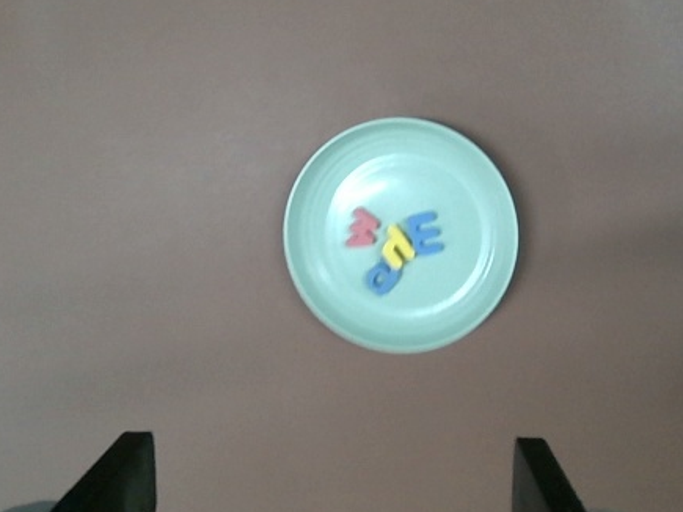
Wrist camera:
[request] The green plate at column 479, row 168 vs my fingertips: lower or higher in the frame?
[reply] higher
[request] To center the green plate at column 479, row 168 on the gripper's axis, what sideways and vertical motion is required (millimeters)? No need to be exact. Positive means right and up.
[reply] [97, 89]
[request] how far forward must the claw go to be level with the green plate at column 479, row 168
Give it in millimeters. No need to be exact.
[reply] 347
